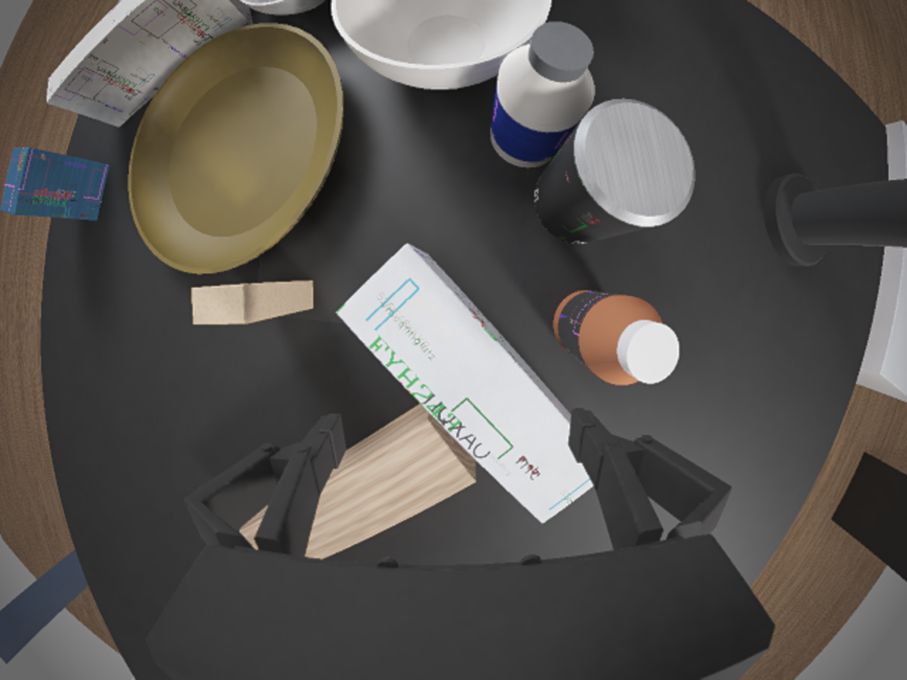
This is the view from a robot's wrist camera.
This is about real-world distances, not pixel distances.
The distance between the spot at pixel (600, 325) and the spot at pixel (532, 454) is 7.9 cm.
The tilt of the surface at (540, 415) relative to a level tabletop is 0°.
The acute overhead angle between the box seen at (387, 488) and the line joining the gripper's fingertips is 34°.
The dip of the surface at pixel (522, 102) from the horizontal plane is 62°.
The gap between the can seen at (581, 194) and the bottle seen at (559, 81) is 0.4 cm.
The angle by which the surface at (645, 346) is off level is 0°.
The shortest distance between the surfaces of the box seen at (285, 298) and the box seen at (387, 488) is 11.1 cm.
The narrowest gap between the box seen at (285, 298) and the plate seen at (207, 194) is 1.7 cm.
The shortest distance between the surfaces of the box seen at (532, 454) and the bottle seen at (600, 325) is 2.9 cm.
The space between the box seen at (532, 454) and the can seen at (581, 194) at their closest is 7.8 cm.
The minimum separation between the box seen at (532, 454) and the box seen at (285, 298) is 5.5 cm.
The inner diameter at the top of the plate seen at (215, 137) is 21.8 cm.
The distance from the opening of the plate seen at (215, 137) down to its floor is 2.9 cm.
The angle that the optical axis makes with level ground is 80°.
